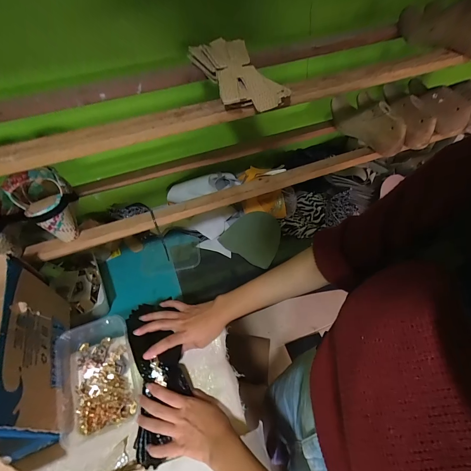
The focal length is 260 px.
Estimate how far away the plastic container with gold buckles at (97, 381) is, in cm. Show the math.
Endpoints: (97, 320), (97, 436)
Real size ~ 20.0 cm
Size in pixels = 436 - 320 = 116 px
Distance = focal length * real size / size in pixels = 260 * 20.0 / 116 = 44.8 cm
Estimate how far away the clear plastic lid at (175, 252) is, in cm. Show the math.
Endpoints: (145, 246), (198, 246)
Real size ~ 15.8 cm
Size in pixels = 198 - 145 = 53 px
Distance = focal length * real size / size in pixels = 260 * 15.8 / 53 = 77.5 cm
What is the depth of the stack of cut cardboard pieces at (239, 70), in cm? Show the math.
Endpoints: (203, 44), (267, 111)
Real size ~ 16.2 cm
Size in pixels = sqrt((267 - 203)**2 + (111 - 44)**2) = 93 px
Distance = focal length * real size / size in pixels = 260 * 16.2 / 93 = 45.3 cm
